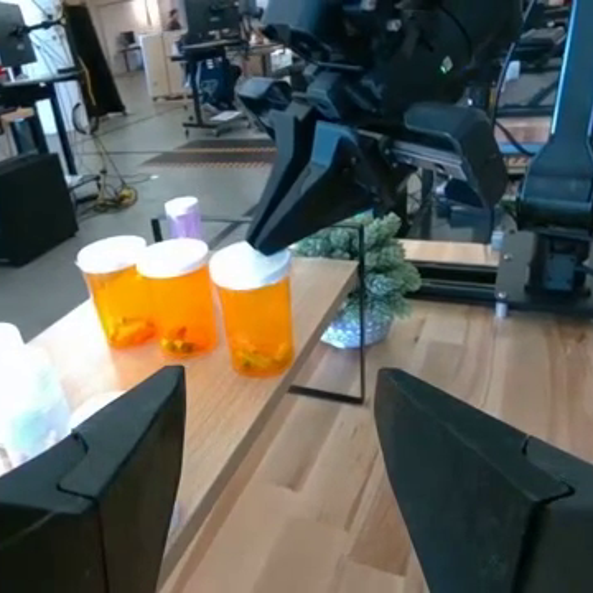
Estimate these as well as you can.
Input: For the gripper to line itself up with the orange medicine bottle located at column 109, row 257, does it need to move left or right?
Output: Left.
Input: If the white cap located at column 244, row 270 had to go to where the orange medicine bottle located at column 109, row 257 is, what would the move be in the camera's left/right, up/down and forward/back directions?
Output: 8.6 centimetres to the left / 1.1 centimetres up / 4.6 centimetres forward.
